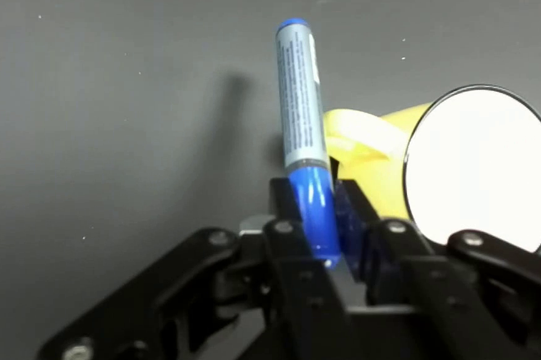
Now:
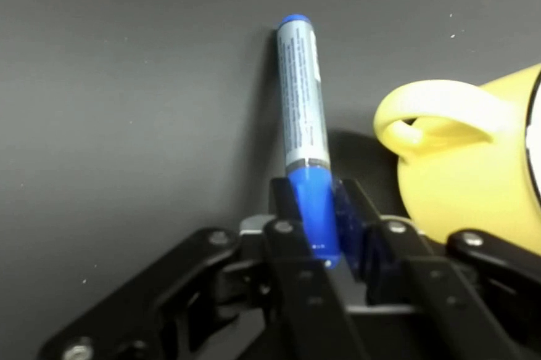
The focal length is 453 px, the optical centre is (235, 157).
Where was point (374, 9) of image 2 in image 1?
[331, 36]
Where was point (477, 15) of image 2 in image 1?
[424, 42]
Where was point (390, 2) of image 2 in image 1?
[346, 30]
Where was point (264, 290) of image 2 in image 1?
on the gripper
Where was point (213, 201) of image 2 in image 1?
[183, 187]
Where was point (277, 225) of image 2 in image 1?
on the gripper
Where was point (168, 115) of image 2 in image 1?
[152, 119]
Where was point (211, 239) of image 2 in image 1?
on the gripper
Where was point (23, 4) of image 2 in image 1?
[44, 28]
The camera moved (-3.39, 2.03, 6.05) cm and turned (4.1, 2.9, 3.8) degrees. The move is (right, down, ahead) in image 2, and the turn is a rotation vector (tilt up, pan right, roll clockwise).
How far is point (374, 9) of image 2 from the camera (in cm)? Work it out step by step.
In image 1: (331, 36)
Lens distortion: small
Corrected for the turn = (331, 36) rotated by (-4.1, -2.9, -3.8) degrees = (299, 66)
Disparity in x = 299 − 374 = -75 px
Pixels from centre = 299 − 235 = 64 px
Depth = (focal length × move right − pixels from centre × move ahead) / disparity = (453 × (-3.39) − 64 × 6.05) / (-75) = (-1535.67 − 387.2) / (-75) = -1922.87 / (-75) = 25.6 cm
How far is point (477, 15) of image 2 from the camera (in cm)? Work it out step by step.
In image 1: (424, 42)
Lens distortion: small
Corrected for the turn = (424, 42) rotated by (-4.1, -2.9, -3.8) degrees = (388, 67)
Disparity in x = 388 − 477 = -89 px
Pixels from centre = 388 − 235 = 153 px
Depth = (focal length × move right − pixels from centre × move ahead) / disparity = (453 × (-3.39) − 153 × 6.05) / (-89) = (-1535.67 − 925.65) / (-89) = -2461.32 / (-89) = 27.7 cm
